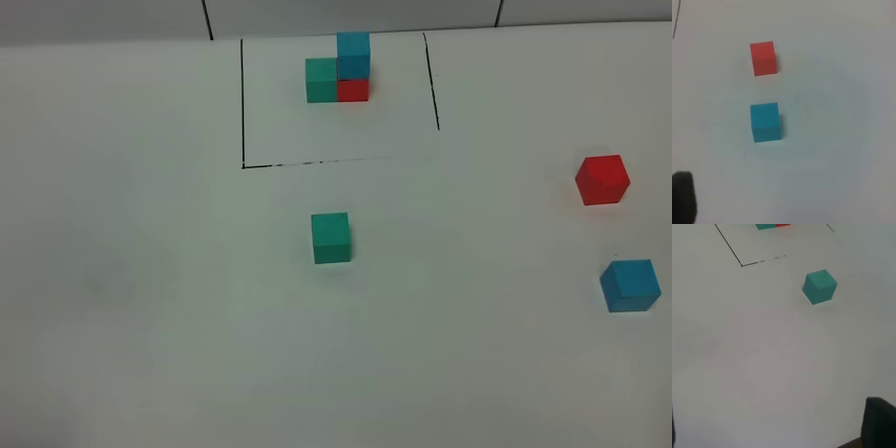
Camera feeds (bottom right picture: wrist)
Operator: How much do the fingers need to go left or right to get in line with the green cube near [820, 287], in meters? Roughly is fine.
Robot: 0.10 m right
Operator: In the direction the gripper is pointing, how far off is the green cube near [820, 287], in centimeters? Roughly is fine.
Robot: 37 cm
